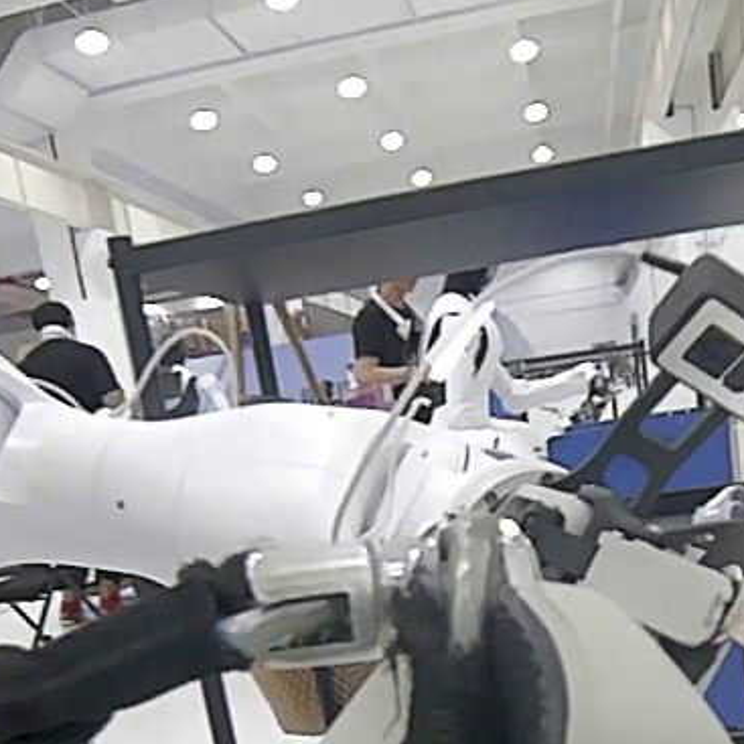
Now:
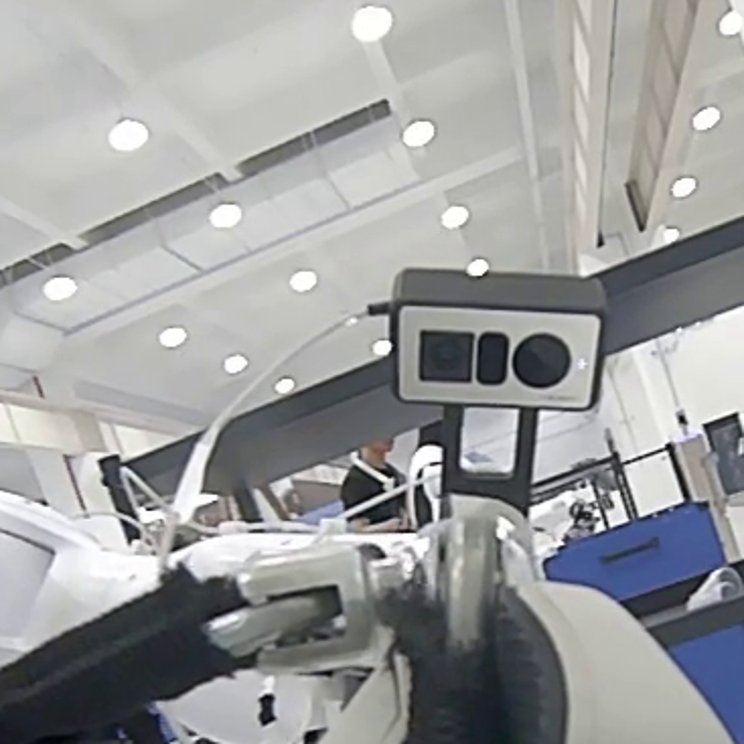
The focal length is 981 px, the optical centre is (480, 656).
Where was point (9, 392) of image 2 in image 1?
[21, 146]
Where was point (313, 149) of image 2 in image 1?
out of view
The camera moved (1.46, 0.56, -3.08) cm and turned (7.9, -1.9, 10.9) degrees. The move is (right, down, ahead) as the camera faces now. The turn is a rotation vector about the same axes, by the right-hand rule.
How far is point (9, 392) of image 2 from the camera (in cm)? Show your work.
In image 1: (21, 146)
Lens distortion: too large to triangulate
Depth ≈ 629.8 cm
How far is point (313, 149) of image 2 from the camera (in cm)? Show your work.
In image 1: out of view, so can't triangulate
Depth ≈ 590.7 cm
